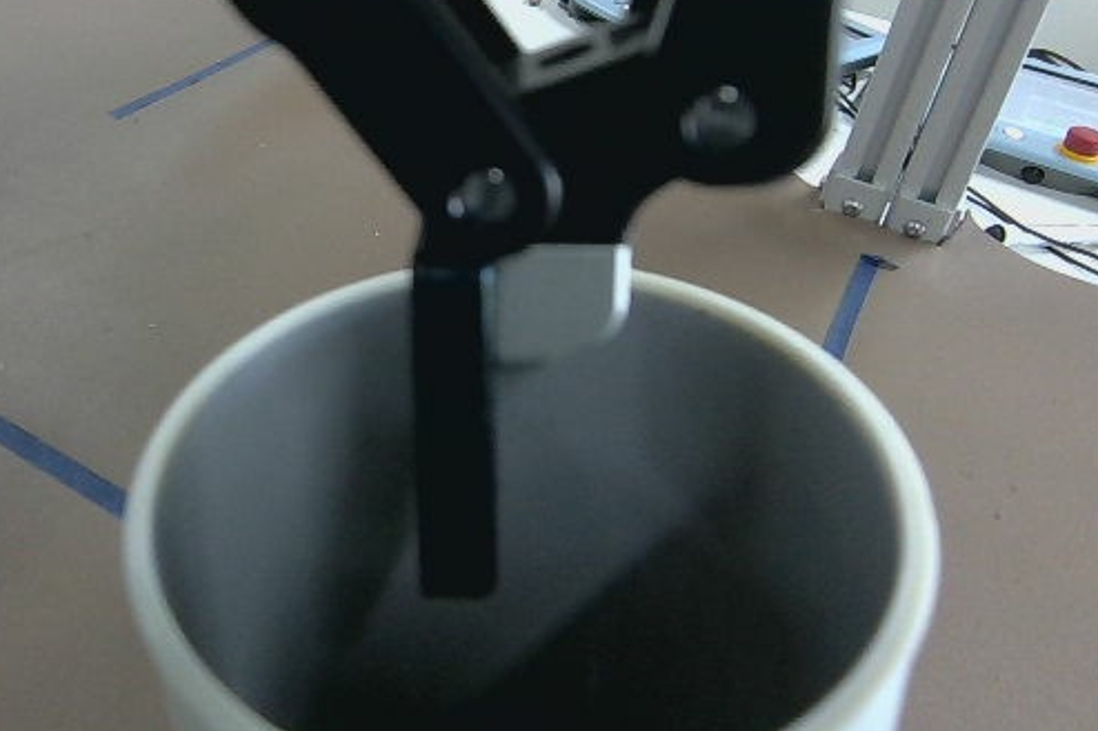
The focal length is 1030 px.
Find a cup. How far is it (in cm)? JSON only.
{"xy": [721, 556], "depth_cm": 14.4}
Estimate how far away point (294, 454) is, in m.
0.138
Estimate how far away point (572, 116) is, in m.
0.098
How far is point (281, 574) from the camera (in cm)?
14.0
